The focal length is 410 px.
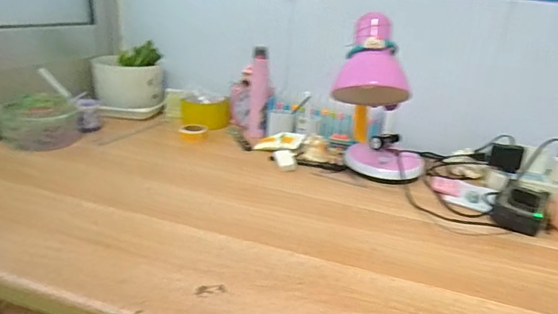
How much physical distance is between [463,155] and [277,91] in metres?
0.393

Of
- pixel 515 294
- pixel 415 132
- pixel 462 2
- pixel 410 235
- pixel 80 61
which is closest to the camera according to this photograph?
pixel 515 294

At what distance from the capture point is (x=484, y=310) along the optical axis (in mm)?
401

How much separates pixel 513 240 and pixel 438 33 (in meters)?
0.408

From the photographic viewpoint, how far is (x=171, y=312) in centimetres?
38.1

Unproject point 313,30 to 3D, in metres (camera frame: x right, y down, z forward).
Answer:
(0.070, -0.253, 0.821)

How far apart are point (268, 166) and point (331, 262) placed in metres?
0.277

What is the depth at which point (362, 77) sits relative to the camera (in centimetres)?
55.5

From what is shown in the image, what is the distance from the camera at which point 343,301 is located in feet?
1.341

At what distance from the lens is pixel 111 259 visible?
0.454 metres

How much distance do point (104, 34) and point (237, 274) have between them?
2.425 feet

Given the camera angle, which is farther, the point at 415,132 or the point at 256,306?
the point at 415,132

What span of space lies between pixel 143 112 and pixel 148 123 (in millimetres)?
24

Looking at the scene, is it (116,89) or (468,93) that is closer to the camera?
(468,93)

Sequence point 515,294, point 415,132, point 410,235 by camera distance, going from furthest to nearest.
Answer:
point 415,132
point 410,235
point 515,294

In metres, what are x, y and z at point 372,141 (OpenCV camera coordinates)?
(0.172, -0.028, 0.734)

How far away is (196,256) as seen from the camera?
46.4cm

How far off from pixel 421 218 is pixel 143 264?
0.378 metres

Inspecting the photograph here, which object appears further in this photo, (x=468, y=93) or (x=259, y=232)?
(x=468, y=93)

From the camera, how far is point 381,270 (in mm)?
459

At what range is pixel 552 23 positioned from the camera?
2.274 ft

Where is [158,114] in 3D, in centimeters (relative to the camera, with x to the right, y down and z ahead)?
(-26.9, -9.4, 93.8)

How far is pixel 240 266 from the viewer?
1.473 feet
